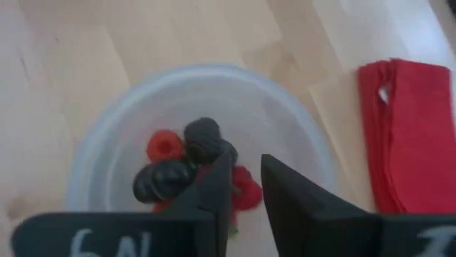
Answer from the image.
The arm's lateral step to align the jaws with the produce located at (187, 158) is 3.8 cm left.
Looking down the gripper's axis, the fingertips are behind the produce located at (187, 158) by 3.8 cm.
